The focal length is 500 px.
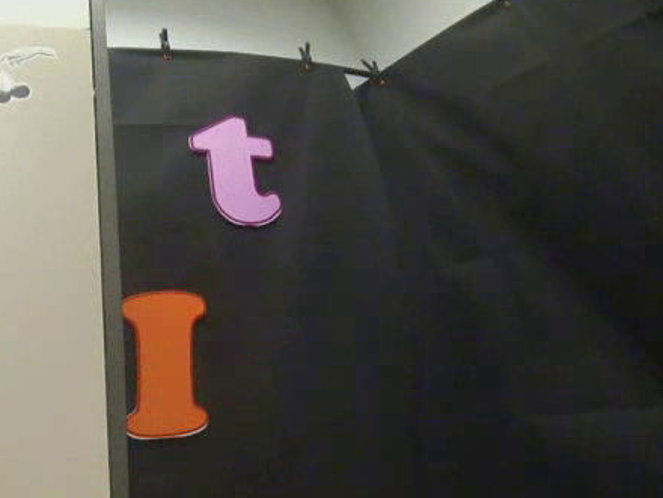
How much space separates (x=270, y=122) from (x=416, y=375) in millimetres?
804

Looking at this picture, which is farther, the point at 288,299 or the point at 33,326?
the point at 288,299

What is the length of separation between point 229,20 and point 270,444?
1.47 metres

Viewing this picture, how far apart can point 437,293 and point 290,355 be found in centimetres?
41.3

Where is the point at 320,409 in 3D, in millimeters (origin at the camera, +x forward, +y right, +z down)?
(1035, -9, 396)

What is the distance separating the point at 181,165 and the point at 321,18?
1.10m

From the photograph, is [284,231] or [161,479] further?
[284,231]

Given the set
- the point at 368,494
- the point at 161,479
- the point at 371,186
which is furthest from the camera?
the point at 371,186

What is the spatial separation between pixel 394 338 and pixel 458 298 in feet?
0.66

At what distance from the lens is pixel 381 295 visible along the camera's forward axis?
1.21 m

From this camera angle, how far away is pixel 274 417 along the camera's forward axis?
98.2 centimetres

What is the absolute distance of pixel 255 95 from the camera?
4.243 ft

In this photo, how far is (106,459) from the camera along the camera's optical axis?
0.37 metres

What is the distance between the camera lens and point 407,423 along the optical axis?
1.12 meters

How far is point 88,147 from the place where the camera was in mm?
454

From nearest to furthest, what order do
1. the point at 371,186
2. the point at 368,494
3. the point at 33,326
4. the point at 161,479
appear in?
the point at 33,326, the point at 161,479, the point at 368,494, the point at 371,186

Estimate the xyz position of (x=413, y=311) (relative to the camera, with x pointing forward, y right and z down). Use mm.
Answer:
(1221, 216, 164)

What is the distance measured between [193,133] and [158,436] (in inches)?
32.09

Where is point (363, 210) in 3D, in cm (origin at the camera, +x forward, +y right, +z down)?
(128.2, 9.1, -11.3)

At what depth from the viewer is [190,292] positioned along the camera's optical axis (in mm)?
990

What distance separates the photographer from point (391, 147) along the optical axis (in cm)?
138.9

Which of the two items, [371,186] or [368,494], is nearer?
[368,494]

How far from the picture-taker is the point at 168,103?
115.7 centimetres
